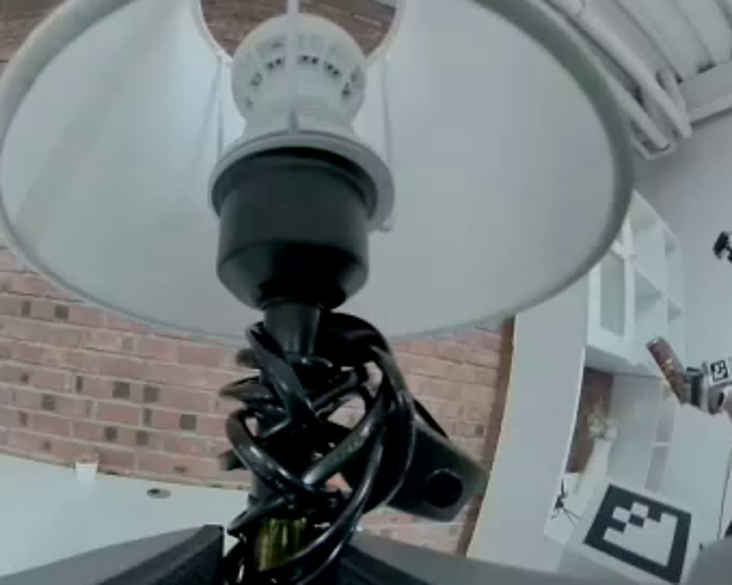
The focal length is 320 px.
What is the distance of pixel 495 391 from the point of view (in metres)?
1.11

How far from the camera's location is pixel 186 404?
0.68 m

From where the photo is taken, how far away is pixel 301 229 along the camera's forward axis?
0.08m

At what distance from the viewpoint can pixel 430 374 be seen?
99.8cm

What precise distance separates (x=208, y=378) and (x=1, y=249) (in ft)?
2.22

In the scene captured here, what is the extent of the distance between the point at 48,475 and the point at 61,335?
1.176ft

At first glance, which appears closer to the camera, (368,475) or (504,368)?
(368,475)

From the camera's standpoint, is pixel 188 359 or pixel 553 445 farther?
pixel 553 445

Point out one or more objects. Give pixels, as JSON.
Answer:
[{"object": "black cable", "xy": [312, 428]}]

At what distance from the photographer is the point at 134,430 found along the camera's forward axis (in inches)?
23.79

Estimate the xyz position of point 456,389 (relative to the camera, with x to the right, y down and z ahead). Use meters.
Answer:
(0.296, 0.295, 1.036)

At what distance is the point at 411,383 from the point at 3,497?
3.532 ft

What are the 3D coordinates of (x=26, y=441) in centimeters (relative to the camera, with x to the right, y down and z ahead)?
(-82.7, 33.8, 46.2)

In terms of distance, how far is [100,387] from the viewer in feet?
1.92

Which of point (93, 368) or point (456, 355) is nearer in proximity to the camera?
point (93, 368)

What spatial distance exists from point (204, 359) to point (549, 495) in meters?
1.02

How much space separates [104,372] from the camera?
59.8cm

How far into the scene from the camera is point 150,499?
20.05 inches
